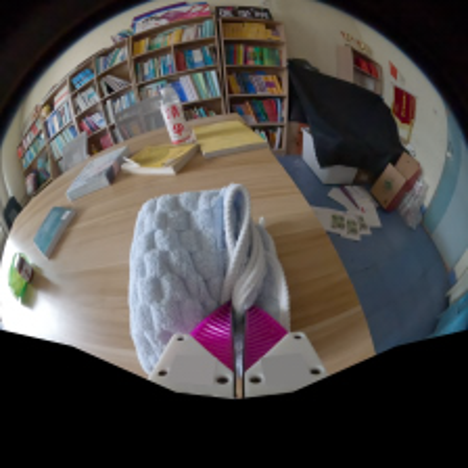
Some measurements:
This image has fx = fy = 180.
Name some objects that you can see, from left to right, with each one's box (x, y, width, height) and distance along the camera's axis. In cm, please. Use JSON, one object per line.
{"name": "gray book", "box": [67, 146, 63, 55], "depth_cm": 42.4}
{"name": "yellow book", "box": [121, 142, 80, 34], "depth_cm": 44.6}
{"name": "wooden bookshelf", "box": [130, 15, 96, 100], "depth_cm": 147.4}
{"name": "white bottle", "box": [161, 84, 35, 60], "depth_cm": 46.3}
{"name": "yellow book", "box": [194, 121, 73, 38], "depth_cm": 49.9}
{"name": "wooden bookshelf", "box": [217, 17, 71, 138], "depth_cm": 168.0}
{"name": "yellow book", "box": [228, 75, 12, 19], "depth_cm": 130.1}
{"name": "white box", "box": [303, 127, 54, 57], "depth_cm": 140.5}

